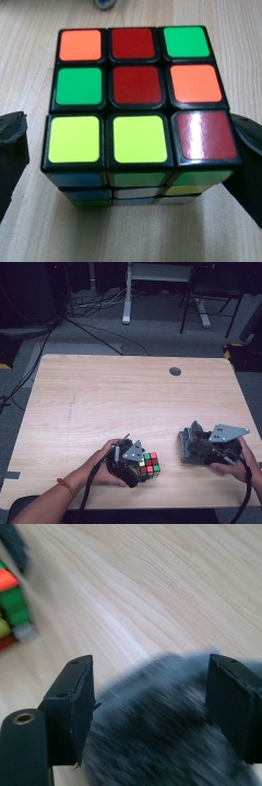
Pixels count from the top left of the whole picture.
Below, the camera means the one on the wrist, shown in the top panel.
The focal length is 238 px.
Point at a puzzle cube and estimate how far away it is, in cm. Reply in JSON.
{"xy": [138, 104], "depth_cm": 7.0}
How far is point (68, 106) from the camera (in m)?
0.070
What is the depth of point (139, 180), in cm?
6.9
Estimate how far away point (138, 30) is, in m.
0.080
